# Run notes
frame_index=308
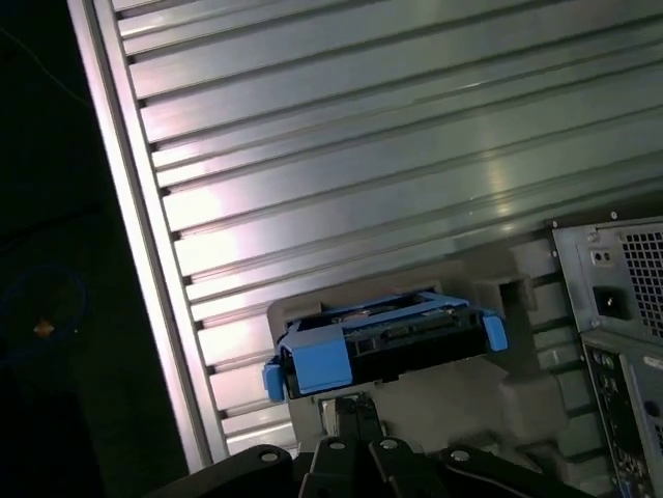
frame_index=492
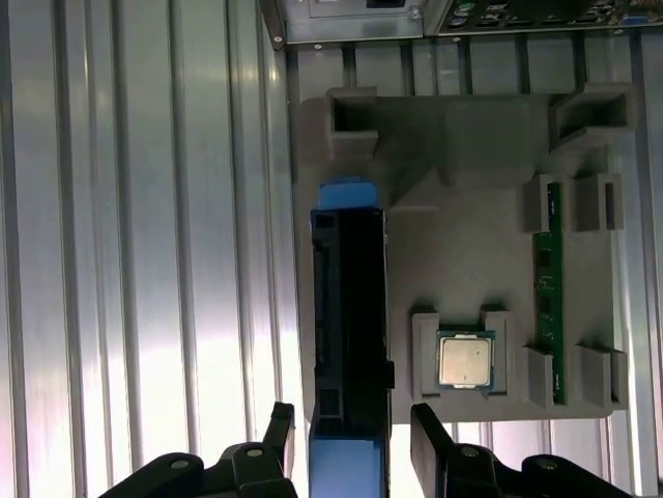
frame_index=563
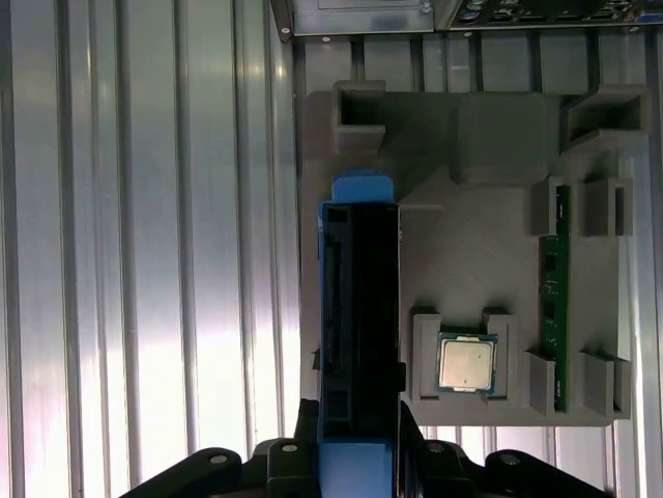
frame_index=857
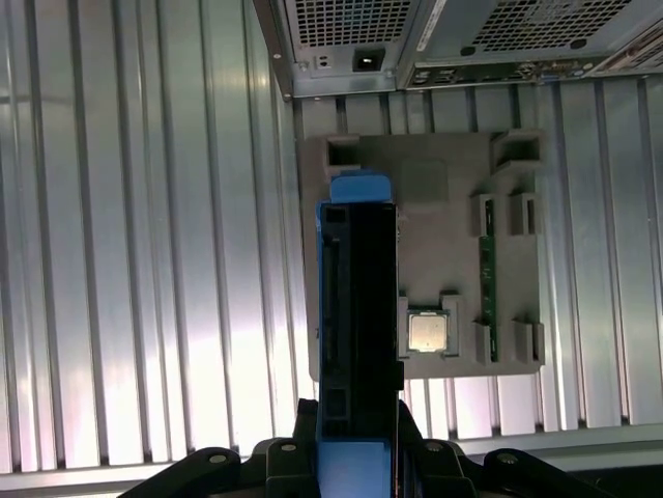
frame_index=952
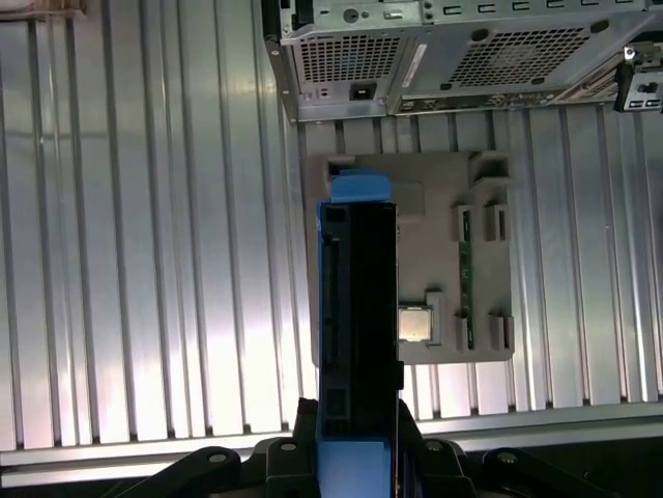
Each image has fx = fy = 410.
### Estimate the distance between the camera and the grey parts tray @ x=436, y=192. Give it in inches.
16.7

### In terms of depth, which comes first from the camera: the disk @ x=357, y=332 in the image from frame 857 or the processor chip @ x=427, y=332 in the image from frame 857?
disk

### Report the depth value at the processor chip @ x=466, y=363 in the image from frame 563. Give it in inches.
10.0

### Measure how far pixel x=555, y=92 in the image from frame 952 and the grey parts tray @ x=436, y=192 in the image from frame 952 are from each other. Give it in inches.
5.6

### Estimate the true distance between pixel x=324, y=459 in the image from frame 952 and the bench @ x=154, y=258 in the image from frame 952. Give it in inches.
14.3

